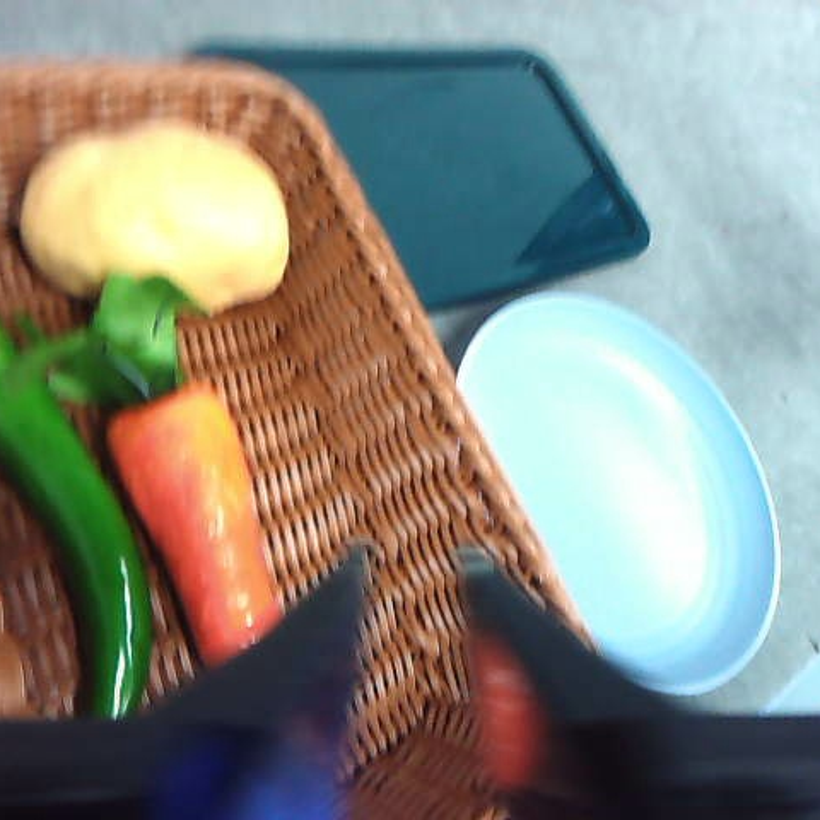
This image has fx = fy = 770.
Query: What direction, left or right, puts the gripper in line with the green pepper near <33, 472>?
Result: left
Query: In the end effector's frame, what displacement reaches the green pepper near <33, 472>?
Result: 11.4 cm to the left, then 2.8 cm down, then 9.8 cm forward
